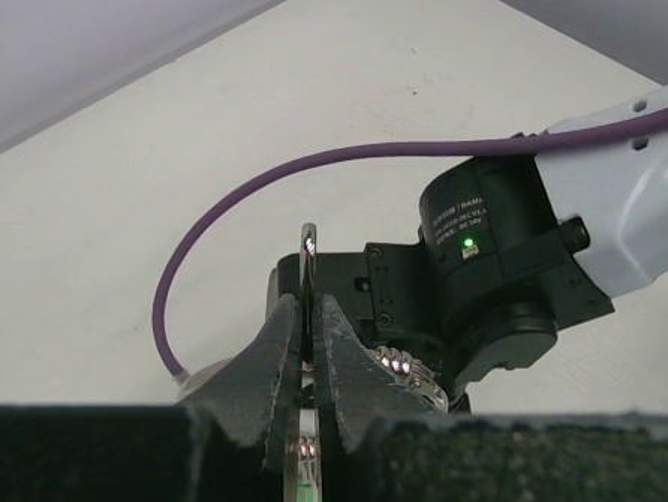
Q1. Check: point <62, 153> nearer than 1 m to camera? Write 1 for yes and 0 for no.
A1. 1

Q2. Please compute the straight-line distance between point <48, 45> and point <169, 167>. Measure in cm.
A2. 20.0

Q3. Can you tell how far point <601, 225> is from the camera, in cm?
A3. 22.0

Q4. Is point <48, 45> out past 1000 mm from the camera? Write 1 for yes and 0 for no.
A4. 0

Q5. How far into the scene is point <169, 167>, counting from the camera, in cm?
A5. 64.3

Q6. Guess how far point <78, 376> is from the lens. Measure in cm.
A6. 51.0

